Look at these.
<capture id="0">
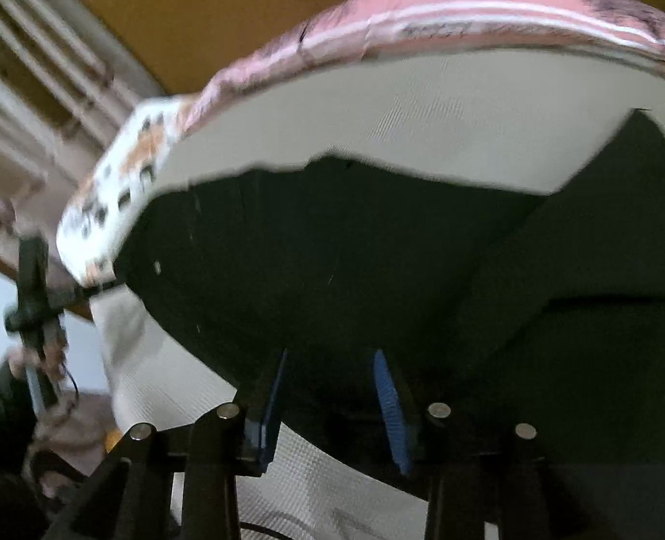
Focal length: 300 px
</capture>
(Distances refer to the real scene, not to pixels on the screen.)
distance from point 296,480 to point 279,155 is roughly 14.5 inches
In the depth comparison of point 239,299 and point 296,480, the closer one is point 296,480.
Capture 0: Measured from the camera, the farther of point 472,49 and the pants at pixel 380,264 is point 472,49.
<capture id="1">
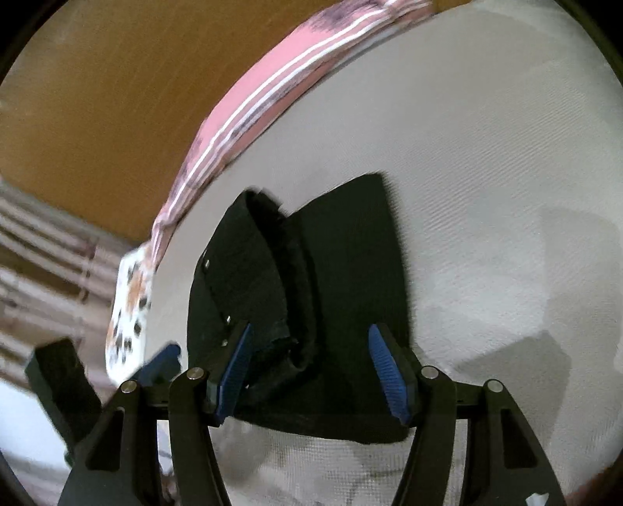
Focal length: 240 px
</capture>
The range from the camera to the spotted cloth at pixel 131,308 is 29.7 inches.
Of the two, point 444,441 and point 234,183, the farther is point 234,183.
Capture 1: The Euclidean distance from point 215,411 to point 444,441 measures 2.8 inches.
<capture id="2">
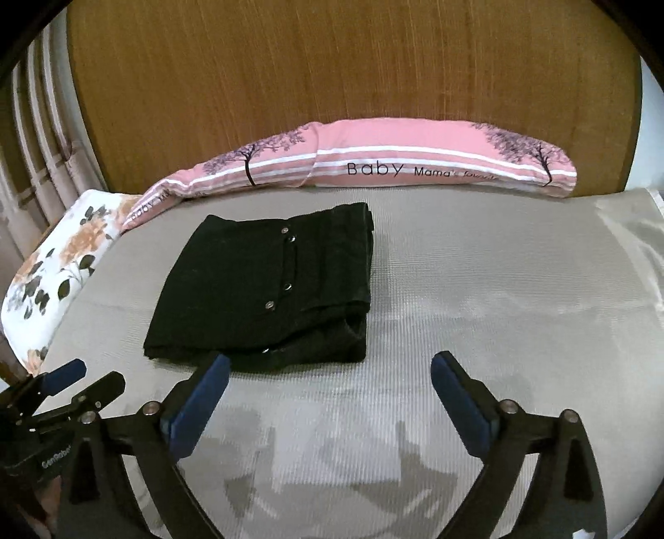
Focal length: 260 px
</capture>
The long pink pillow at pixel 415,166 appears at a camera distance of 15.3 inches.
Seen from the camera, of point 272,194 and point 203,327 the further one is point 272,194.
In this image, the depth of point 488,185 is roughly 15.7 inches.
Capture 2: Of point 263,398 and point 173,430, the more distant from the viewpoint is point 263,398.
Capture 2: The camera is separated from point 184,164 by 26.3 inches.
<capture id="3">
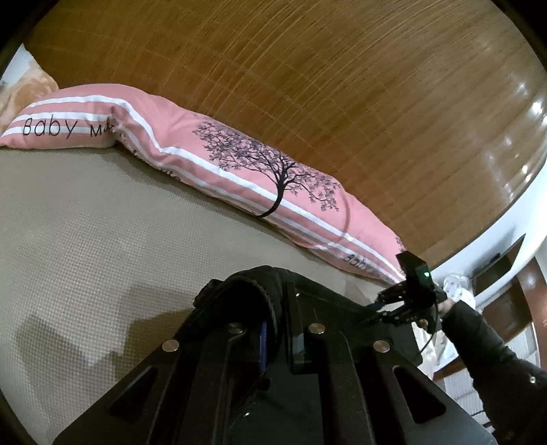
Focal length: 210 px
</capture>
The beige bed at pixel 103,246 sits 5.8 inches from the camera.
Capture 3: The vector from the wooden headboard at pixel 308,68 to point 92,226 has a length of 16.1 inches.
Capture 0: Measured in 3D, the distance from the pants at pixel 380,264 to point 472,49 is 13.7 inches.
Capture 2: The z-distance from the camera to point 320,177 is 17.1 inches.
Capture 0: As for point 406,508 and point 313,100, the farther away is point 313,100.
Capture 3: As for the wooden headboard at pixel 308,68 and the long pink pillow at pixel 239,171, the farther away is the wooden headboard.
